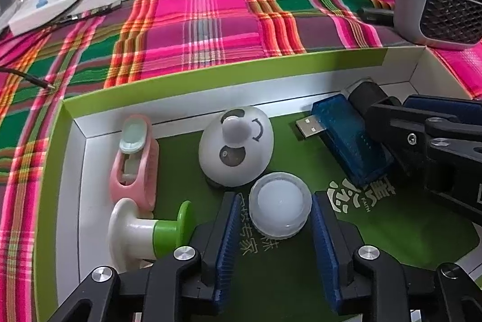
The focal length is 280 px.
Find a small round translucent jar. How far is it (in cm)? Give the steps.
Location: (281, 210)
Opposite edges: (269, 237), (289, 173)
Size in pixels = √((289 - 269)² + (237 - 173)²) = 67 px
True size ≈ 2.9 cm
Distance from the camera = focal length × true size / size in pixels = 280 × 2.9 / 67 = 12.1 cm
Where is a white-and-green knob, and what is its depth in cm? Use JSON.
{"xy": [152, 235], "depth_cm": 9.3}
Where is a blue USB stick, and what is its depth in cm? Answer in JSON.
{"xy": [346, 133], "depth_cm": 14.2}
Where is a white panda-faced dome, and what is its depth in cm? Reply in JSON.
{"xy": [236, 147], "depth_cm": 12.7}
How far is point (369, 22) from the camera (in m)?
0.26
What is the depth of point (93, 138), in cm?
14.6
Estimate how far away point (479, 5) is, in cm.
18.9
